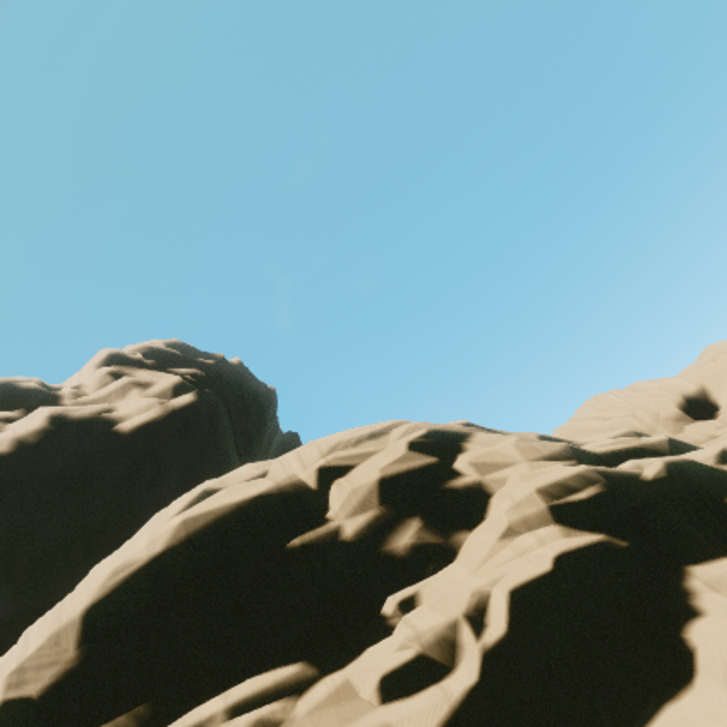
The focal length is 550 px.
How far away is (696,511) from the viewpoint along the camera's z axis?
11854 millimetres

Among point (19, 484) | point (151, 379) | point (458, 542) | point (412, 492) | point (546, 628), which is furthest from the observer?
point (151, 379)

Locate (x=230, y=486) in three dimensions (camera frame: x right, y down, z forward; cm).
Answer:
(-360, 337, 1489)

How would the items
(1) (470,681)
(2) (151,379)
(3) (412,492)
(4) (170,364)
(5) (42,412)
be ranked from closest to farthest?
(1) (470,681) < (3) (412,492) < (5) (42,412) < (2) (151,379) < (4) (170,364)

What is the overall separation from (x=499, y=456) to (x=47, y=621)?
10819mm

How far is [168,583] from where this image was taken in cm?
1175

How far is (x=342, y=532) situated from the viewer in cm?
1298

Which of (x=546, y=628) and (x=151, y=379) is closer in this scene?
(x=546, y=628)

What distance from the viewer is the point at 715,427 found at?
26.1 meters

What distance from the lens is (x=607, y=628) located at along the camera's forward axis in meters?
10.1

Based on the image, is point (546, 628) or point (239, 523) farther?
point (239, 523)

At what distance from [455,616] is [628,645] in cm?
318

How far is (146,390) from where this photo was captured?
3473cm

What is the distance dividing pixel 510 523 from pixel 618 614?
263 centimetres

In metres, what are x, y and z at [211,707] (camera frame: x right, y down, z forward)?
(-2.61, 5.94, 9.39)

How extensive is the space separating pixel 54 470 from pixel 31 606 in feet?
21.4

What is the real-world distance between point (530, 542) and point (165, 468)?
2413 centimetres

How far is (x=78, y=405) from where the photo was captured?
1343 inches

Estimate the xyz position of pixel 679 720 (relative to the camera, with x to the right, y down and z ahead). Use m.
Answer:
(4.92, 5.60, 8.32)

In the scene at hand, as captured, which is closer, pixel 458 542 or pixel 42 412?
pixel 458 542

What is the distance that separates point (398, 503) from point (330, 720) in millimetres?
5153

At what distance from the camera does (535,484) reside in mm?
12046

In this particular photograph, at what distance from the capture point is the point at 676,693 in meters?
8.77
